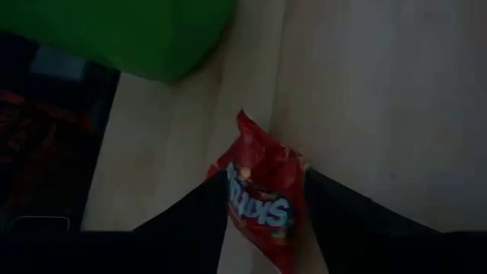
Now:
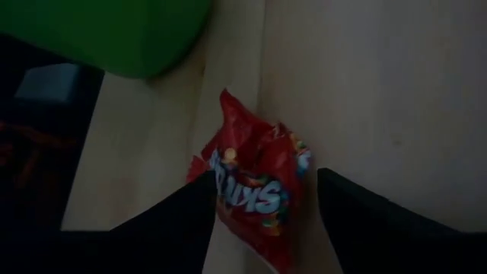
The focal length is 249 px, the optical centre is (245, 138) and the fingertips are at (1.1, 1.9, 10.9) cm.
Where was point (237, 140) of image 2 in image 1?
[251, 160]
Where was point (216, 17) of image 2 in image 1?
[236, 23]
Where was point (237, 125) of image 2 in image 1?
[253, 147]
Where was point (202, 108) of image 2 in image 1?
[218, 117]
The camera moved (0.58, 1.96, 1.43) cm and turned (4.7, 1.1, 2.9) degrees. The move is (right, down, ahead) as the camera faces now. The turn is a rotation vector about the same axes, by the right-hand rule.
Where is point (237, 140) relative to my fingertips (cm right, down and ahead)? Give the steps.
Same point in image 1: (251, 160)
Lens distortion: small
Corrected for the turn = (251, 160) rotated by (-4.7, -1.1, -2.9) degrees = (248, 181)
Parallax in y = 181 − 140 = 41 px
Pixels from centre = 181 − 138 = 43 px
Depth = (focal length × move down − pixels from centre × move ahead) ÷ parallax = (249 × 1.96 − 43 × 1.43) ÷ 41 = (488.04 − 61.49) ÷ 41 = 426.55 ÷ 41 = 10.4 cm
Right of the camera = (x − centre x) × depth ÷ focal length = (237 − 245) × 10.4 ÷ 249 = -0.3 cm
Down from the camera = (y − centre y) × depth ÷ focal length = (140 − 138) × 10.4 ÷ 249 = 0.1 cm
From the fingertips = (right, down, depth) − fingertips = (-0.3, 0.1, 10.4) − (1.1, 1.9, 10.9) = (-1.4, -1.8, -0.5) cm
Is that point where the fingertips would close? no
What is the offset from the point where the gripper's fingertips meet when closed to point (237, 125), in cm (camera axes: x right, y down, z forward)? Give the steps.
Same point in image 1: (253, 147)
Lens distortion: small
Corrected for the turn = (253, 147) rotated by (-4.7, -1.1, -2.9) degrees = (249, 167)
Parallax in y = 167 − 125 = 42 px
Pixels from centre = 167 − 138 = 29 px
Depth = (focal length × move down − pixels from centre × move ahead) ÷ parallax = (249 × 1.96 − 29 × 1.43) ÷ 42 = (488.04 − 41.47) ÷ 42 = 446.57 ÷ 42 = 10.6 cm
Right of the camera = (x − centre x) × depth ÷ focal length = (237 − 245) × 10.6 ÷ 249 = -0.3 cm
Down from the camera = (y − centre y) × depth ÷ focal length = (125 − 138) × 10.6 ÷ 249 = -0.6 cm
From the fingertips = (right, down, depth) − fingertips = (-0.3, -0.6, 10.6) − (1.1, 1.9, 10.9) = (-1.4, -2.5, -0.3) cm
Is that point where the fingertips would close? no
